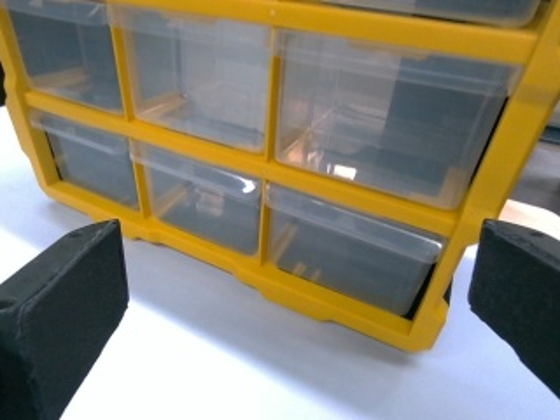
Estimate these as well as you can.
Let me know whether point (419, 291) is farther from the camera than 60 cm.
no
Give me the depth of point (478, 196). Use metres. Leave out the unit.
0.197
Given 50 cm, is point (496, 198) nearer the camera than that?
yes
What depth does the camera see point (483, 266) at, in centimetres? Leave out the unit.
9.2
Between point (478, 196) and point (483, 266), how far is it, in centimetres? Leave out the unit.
11.9
